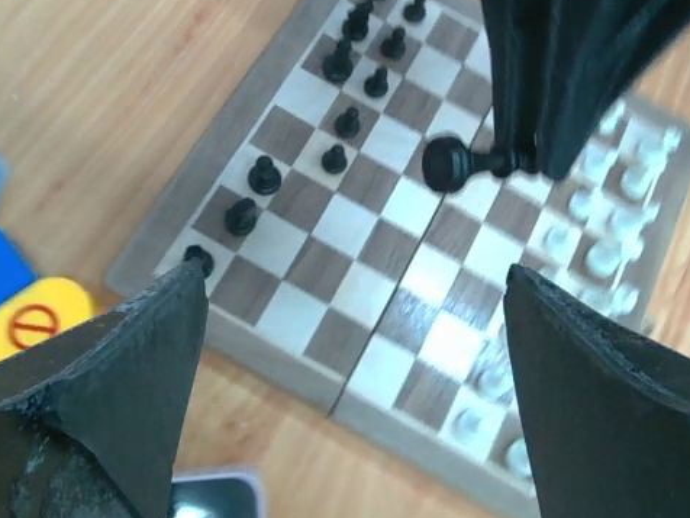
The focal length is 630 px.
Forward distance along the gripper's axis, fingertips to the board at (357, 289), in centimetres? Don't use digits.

eleven centimetres

